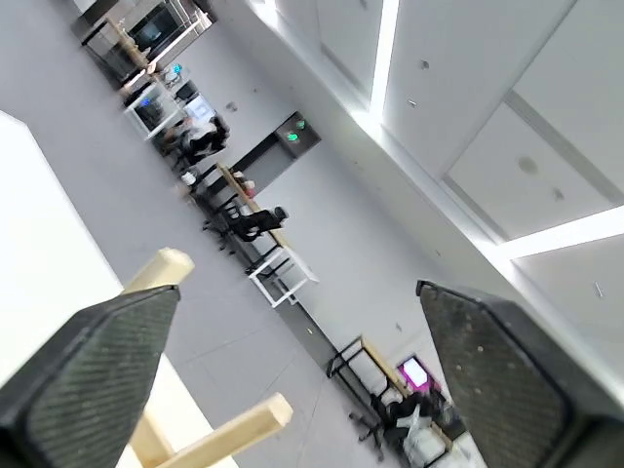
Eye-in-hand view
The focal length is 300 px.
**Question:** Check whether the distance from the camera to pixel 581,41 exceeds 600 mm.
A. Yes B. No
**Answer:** A.

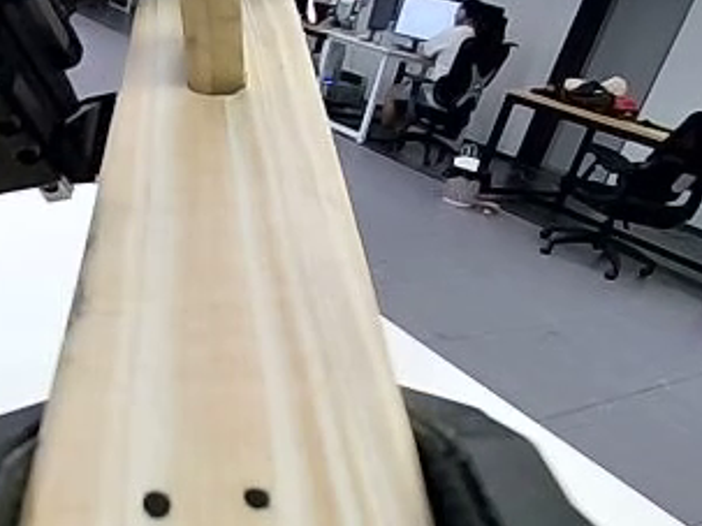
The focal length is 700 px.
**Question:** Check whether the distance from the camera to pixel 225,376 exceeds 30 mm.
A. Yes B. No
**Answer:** A.

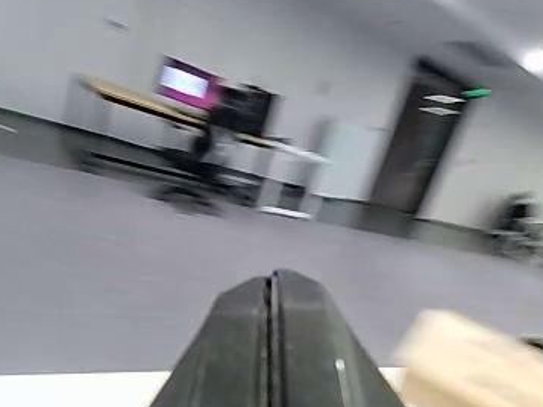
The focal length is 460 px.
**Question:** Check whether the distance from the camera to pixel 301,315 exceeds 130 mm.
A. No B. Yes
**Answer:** A.

